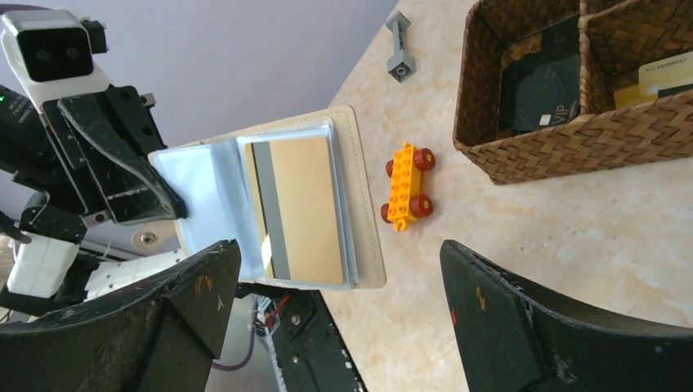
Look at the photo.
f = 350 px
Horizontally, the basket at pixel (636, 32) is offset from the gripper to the right.
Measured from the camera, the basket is 28 cm away.
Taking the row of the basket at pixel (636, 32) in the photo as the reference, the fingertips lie below it.
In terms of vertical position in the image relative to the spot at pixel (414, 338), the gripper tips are further up.
